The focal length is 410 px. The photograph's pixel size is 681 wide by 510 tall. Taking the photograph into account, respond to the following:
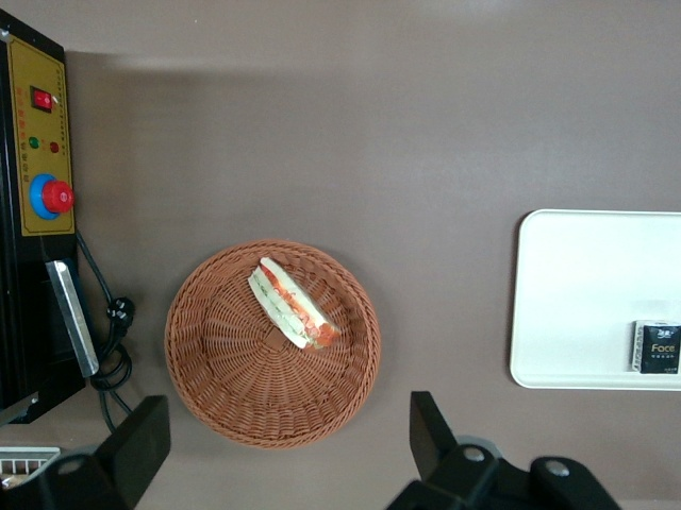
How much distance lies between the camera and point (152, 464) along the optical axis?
0.130m

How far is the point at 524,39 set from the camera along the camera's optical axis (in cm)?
56.7

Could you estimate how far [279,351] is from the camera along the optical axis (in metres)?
0.600

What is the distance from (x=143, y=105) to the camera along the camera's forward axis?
576 millimetres

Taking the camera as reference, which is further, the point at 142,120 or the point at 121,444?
the point at 142,120

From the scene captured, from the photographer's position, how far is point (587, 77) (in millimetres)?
573

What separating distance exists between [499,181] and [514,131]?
0.237 ft

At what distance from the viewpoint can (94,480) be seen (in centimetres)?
9.2

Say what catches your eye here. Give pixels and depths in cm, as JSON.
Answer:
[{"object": "tray", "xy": [574, 298], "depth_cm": 60.6}, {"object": "tabletop", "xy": [427, 139], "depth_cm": 58.2}, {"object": "basket", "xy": [213, 361], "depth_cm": 59.9}, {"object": "black packet", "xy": [658, 347], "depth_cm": 60.0}]

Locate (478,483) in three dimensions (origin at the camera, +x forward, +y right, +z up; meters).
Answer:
(0.093, 0.031, -0.051)

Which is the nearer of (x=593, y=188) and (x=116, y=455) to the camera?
(x=116, y=455)

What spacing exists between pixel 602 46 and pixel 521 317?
39.5 centimetres

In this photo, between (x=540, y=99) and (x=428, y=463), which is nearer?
(x=428, y=463)

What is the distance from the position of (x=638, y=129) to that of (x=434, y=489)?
2.224 ft

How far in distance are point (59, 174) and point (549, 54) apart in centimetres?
68.3

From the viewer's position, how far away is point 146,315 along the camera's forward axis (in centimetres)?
60.9

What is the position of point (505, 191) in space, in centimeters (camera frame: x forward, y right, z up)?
(59.0, 23.3, 9.9)

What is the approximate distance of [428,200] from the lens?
59.2 cm
